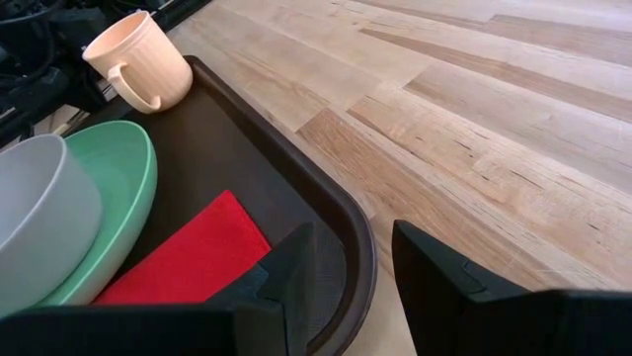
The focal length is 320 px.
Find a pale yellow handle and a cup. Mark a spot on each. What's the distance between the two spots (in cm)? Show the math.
Pale yellow handle: at (145, 107), depth ≈ 35.9 cm
Cup: at (132, 53), depth ≈ 33.4 cm
Offset in the image plane ≈ 5.1 cm
Depth offset = 35.9 - 33.4 = 2.5 cm
Total distance = √(offset in the image plane² + depth offset²) = √(5.1² + 2.5²) = 5.7 cm
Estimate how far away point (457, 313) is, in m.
0.061
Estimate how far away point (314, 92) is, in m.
0.312
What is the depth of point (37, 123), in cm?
55.4
